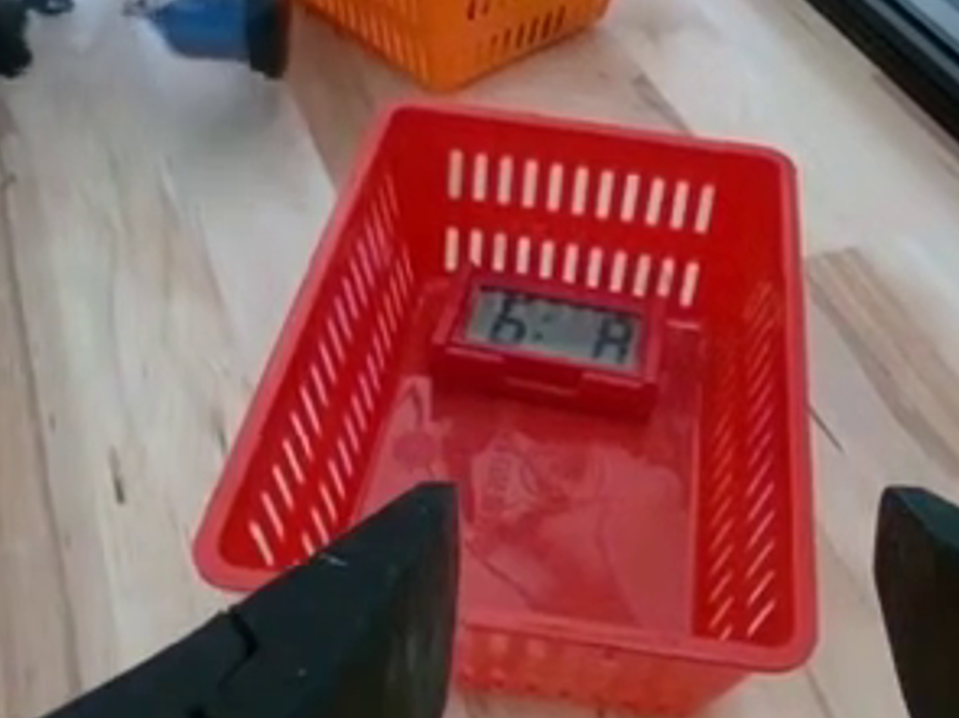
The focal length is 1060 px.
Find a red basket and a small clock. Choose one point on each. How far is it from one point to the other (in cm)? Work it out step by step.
Red basket: at (638, 521), depth ≈ 26.8 cm
Small clock: at (551, 342), depth ≈ 29.1 cm
Offset in the image plane ≈ 5.1 cm
Depth offset = 29.1 − 26.8 = 2.3 cm
Straight-line distance = √(offset in the image plane² + depth offset²) = √(5.1² + 2.3²) = 5.6 cm
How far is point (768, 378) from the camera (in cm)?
24.4
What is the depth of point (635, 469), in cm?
27.9
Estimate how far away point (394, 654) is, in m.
0.08
